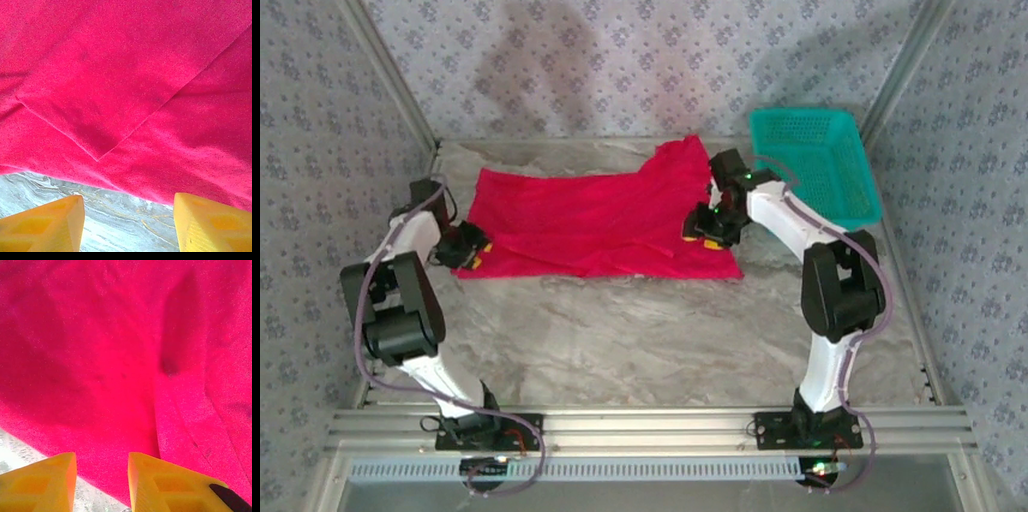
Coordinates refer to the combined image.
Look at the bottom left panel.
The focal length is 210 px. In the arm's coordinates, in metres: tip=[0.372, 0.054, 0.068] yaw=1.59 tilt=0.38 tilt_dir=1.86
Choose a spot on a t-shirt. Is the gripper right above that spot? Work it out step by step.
T-shirt: at (102, 365)
Where the gripper would land: (75, 415)
Error right in the picture ≈ 0.020 m
Error up in the picture ≈ 0.032 m
Picture right, in the arm's axes = (cos(yaw), sin(yaw)) = (cos(1.59), sin(1.59)) = (-0.019, 1.000)
Picture up, in the arm's axes = (-sin(yaw), cos(yaw)) = (-1.000, -0.019)
Move = error right · picture right + error up · picture up = 0.020 · (-0.019, 1.000) + 0.032 · (-1.000, -0.019) = (-0.032, 0.019) m
Goal = tip + move = (0.372, 0.054) + (-0.032, 0.019) = (0.340, 0.073) m
Distance to move = √((-0.032)² + 0.019²) = 0.037 m
Lined up (within 0.02 m)? 0.037 ≥ 0.02, so no
